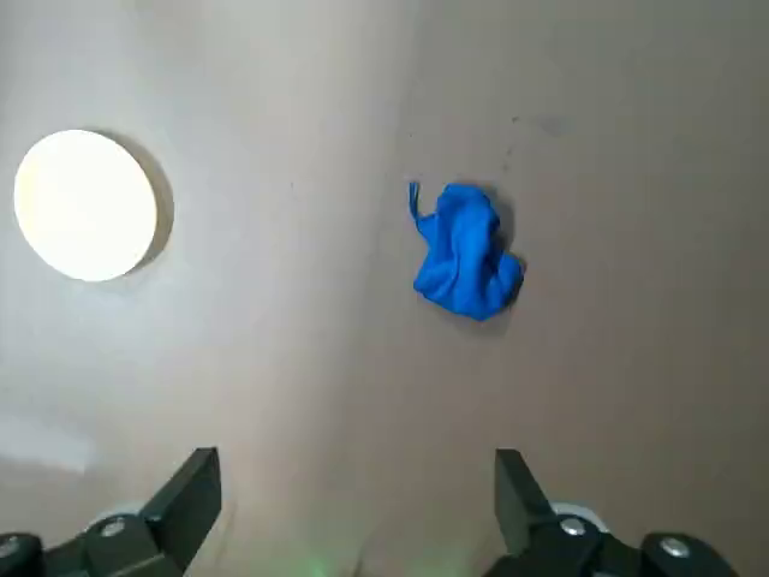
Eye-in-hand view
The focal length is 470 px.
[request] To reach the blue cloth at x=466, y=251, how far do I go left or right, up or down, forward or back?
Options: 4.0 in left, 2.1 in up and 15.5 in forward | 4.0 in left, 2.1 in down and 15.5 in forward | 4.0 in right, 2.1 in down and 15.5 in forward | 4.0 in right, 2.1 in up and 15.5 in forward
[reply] 4.0 in right, 2.1 in up and 15.5 in forward
